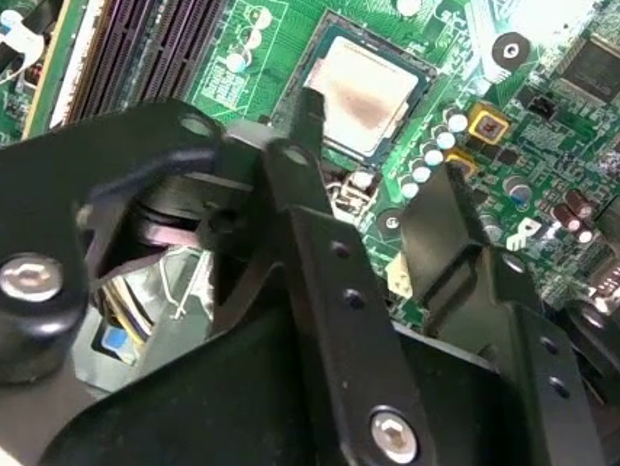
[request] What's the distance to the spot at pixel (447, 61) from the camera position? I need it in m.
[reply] 0.19 meters
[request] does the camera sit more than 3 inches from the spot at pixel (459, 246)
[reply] yes
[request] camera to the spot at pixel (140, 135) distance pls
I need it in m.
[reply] 0.10 meters
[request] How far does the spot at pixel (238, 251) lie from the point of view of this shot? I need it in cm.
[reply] 11 centimeters
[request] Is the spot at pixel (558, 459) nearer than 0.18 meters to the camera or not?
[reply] yes
